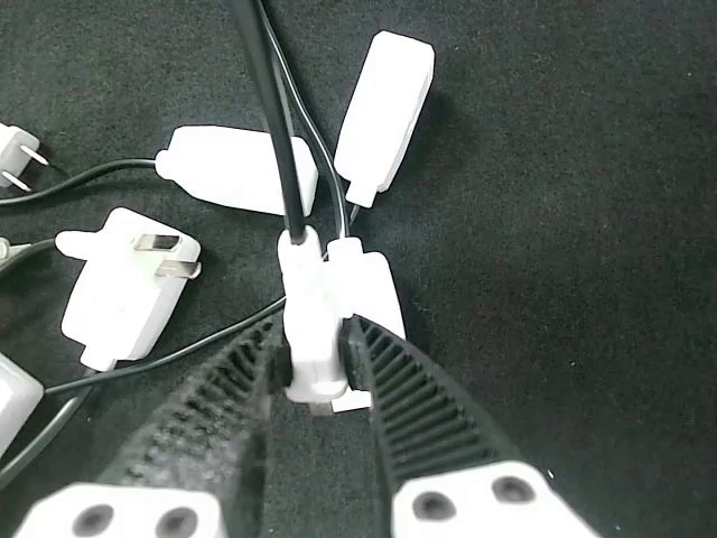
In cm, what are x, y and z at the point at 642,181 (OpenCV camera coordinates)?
(10.3, -2.9, 18.1)

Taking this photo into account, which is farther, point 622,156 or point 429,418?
point 622,156

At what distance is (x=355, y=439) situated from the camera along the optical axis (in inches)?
6.96

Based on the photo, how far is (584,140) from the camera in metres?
0.186

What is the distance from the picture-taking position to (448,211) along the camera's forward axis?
0.615ft

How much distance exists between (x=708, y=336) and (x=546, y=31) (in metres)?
0.124

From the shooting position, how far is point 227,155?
6.78 inches

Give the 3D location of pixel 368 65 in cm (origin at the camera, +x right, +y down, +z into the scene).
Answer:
(0.5, -6.6, 17.1)

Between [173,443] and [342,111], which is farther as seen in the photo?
[342,111]

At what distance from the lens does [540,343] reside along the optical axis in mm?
176

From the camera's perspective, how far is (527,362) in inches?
6.90

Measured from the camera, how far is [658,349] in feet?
0.562

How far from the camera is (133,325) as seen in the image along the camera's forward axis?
0.567 feet

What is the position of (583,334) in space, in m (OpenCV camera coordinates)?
(0.079, 0.025, 0.175)

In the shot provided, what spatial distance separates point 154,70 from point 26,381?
13.1 cm

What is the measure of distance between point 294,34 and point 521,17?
0.090 metres

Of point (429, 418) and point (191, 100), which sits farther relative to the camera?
point (191, 100)

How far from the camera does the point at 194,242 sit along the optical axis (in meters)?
0.184

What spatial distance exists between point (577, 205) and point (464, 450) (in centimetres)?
12.5

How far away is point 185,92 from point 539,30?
0.465ft

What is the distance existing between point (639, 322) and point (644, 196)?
1.75 inches

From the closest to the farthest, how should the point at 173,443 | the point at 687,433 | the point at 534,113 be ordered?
the point at 173,443 → the point at 687,433 → the point at 534,113

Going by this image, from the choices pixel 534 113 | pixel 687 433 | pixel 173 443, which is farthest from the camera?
pixel 534 113
